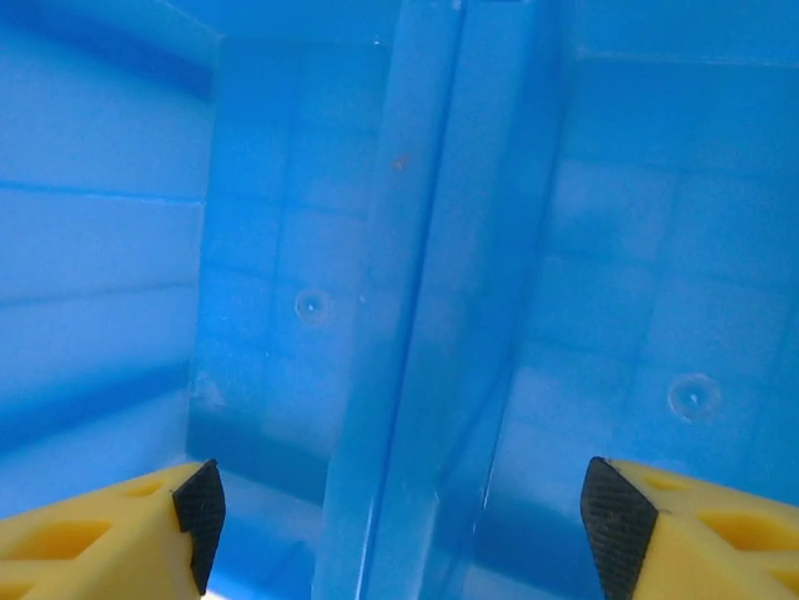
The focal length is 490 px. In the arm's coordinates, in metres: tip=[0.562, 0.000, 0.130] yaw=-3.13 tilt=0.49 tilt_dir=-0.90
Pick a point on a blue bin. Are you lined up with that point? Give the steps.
Blue bin: pixel (401, 259)
Where the gripper would land: (401, 486)
Error right in the image ≈ 0.002 m
Error up in the image ≈ 0.043 m
Image right, in the arm's axes = (cos(yaw), sin(yaw)) = (cos(-3.13), sin(-3.13)) = (-1.000, -0.012)
Image up, in the arm's axes = (-sin(yaw), cos(yaw)) = (0.012, -1.000)
Move = error right * image right + error up * image up = 0.002 * (-1.000, -0.012) + 0.043 * (0.012, -1.000) = (-0.001, -0.043) m
Goal = tip + move = (0.562, 0.000) + (-0.001, -0.043) = (0.561, -0.043) m
Length of the move = sqrt((-0.001)^2 + (-0.043)^2) = 0.043 m
Lined up (within 0.02 m)? 0.043 >= 0.02, so no
